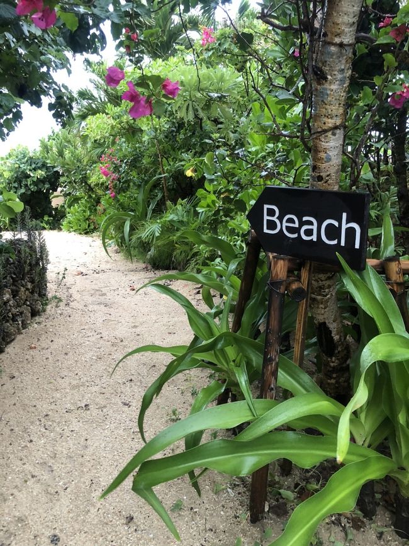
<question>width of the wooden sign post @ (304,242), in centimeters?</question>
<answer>31.4 cm</answer>
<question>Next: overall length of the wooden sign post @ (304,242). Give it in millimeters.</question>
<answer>890 mm</answer>
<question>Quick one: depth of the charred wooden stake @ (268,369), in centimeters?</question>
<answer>147.5 cm</answer>
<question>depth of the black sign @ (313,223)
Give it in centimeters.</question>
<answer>145.4 cm</answer>
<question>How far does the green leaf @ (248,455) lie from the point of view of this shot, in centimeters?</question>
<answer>134.0 cm</answer>
